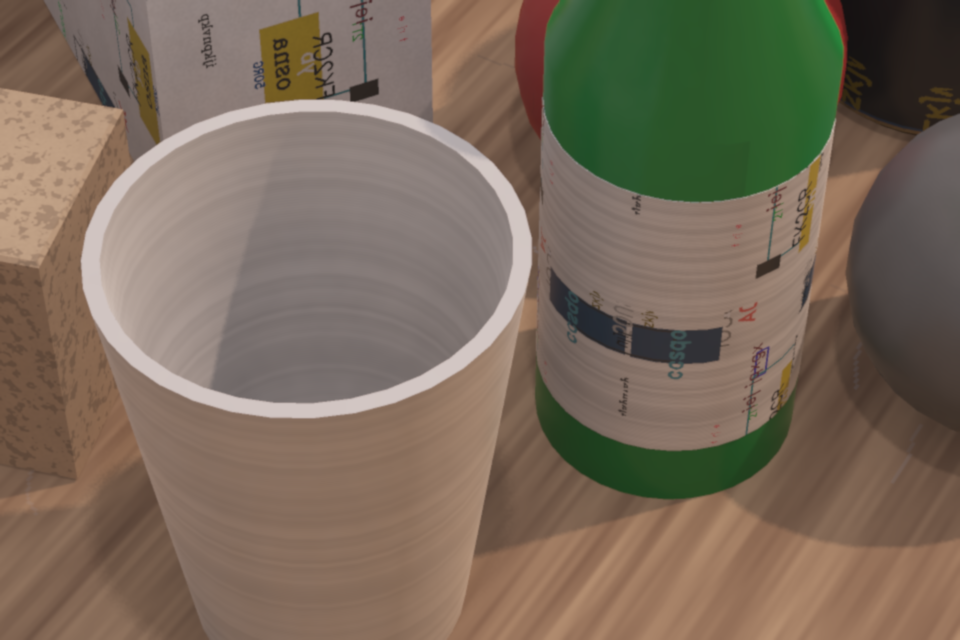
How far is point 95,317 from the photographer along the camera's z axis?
1.280 feet

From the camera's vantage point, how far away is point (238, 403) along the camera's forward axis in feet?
1.238

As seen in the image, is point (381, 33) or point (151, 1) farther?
point (381, 33)

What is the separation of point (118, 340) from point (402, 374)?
8.3cm

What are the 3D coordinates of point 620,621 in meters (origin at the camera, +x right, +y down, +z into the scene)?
(0.027, 0.057, 0.460)

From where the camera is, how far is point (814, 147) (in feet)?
1.399

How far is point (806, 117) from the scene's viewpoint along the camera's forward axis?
417 mm

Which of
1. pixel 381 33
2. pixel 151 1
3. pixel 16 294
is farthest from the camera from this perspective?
pixel 381 33

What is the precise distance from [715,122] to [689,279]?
36mm

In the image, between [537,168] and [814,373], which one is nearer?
[814,373]

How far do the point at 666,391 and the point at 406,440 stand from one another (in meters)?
0.084

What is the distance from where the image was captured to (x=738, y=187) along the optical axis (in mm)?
421

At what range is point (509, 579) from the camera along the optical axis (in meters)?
0.467

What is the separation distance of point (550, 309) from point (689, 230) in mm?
46

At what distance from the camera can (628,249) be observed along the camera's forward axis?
1.423 feet

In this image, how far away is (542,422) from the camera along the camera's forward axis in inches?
19.35

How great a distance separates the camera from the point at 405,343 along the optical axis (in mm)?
452

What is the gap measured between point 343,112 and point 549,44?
38 mm

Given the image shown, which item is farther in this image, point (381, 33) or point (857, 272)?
point (381, 33)

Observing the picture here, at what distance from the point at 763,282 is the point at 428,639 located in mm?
90

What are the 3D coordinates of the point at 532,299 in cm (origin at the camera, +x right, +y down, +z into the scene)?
(1.1, -0.4, 51.9)

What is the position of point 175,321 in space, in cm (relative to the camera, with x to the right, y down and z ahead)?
(-5.4, 0.0, 43.5)

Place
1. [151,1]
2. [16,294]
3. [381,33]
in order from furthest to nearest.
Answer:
[381,33]
[151,1]
[16,294]
